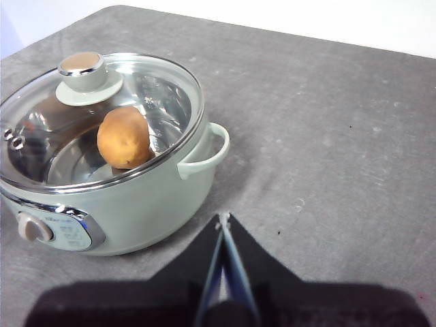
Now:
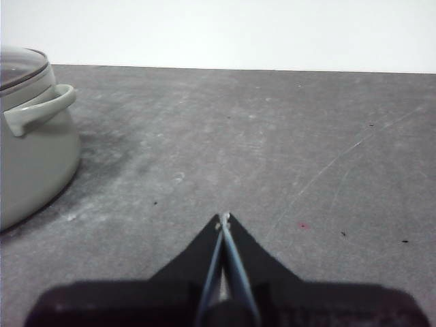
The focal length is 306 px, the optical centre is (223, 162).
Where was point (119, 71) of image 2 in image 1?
[233, 34]
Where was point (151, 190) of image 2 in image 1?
[274, 215]
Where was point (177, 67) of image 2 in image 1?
[293, 33]
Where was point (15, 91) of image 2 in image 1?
[185, 144]
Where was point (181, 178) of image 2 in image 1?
[301, 207]
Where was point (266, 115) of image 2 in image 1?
[393, 131]
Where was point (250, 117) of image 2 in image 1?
[374, 130]
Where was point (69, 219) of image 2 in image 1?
hidden
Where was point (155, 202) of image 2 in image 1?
[279, 232]
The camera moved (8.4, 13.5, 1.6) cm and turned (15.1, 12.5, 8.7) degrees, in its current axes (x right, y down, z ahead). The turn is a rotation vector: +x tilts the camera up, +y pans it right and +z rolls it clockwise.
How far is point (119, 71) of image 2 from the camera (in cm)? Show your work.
In image 1: (233, 34)
Lens distortion: small
Corrected for the turn = (233, 34) rotated by (-15.1, -12.5, -8.7) degrees = (154, 124)
Parallax in y = 124 - 71 = 53 px
Pixels from centre = 124 - 162 = -38 px
Depth = (focal length · move down - pixels from centre · move ahead) / parallax = (306 · 13.5 - (-38) · 1.6) / 53 = (4131 - (-60.8)) / 53 = 4191.8 / 53 = 79.1 cm
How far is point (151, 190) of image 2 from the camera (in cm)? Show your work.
In image 1: (274, 215)
Lens distortion: small
Corrected for the turn = (274, 215) rotated by (-15.1, -12.5, -8.7) degrees = (222, 299)
Parallax in y = 299 - 190 = 109 px
Pixels from centre = 299 - 162 = 137 px
Depth = (focal length · move down - pixels from centre · move ahead) / parallax = (306 · 13.5 - 137 · 1.6) / 109 = (4131 - 219.2) / 109 = 3911.8 / 109 = 35.9 cm
